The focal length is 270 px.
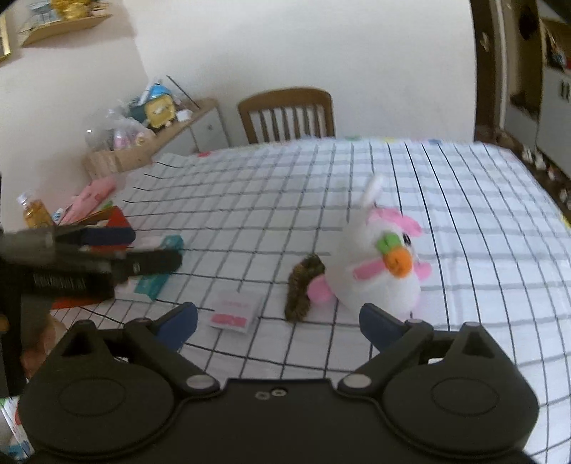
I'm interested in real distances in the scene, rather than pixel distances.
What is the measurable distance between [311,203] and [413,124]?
1.03 meters

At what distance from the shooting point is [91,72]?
2.431ft

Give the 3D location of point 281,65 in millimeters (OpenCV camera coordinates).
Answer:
(4, -810, 1015)

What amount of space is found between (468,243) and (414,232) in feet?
0.46

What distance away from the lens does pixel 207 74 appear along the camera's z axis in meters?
1.08

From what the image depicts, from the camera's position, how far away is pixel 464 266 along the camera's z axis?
25.4 cm

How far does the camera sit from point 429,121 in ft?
3.42

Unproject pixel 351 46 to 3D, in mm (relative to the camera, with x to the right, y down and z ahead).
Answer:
(306, -855, 891)

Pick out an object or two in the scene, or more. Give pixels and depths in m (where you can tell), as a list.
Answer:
- rabbit (378, 278): 0.186 m
- ring (303, 289)

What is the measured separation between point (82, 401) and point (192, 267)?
325mm

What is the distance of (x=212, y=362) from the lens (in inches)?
9.57

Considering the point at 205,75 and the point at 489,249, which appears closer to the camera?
the point at 489,249

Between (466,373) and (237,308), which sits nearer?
(466,373)

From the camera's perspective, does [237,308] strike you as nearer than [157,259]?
No

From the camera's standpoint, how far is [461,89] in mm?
874

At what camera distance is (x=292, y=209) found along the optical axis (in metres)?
0.40

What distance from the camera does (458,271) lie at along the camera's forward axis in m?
0.25

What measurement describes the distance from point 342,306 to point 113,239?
240mm
